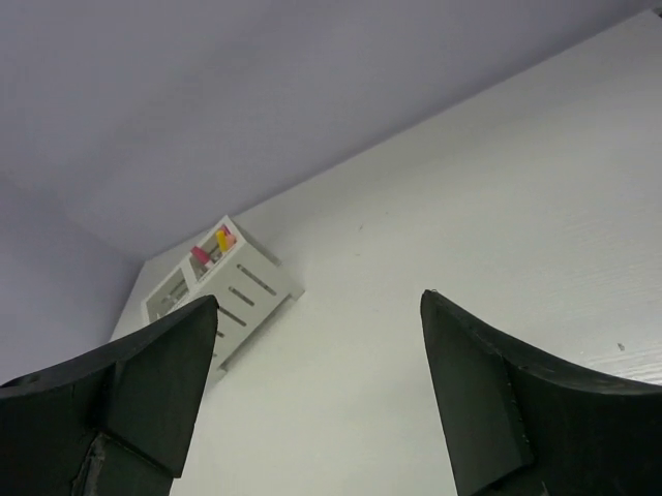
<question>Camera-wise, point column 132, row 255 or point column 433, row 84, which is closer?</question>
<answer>Point column 433, row 84.</answer>
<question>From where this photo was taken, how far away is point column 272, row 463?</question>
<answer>46.3 cm.</answer>
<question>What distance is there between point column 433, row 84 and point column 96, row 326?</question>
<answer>85.4 cm.</answer>
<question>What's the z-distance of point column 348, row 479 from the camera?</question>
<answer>40.2 cm.</answer>
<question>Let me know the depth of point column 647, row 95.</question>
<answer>46.2 cm.</answer>
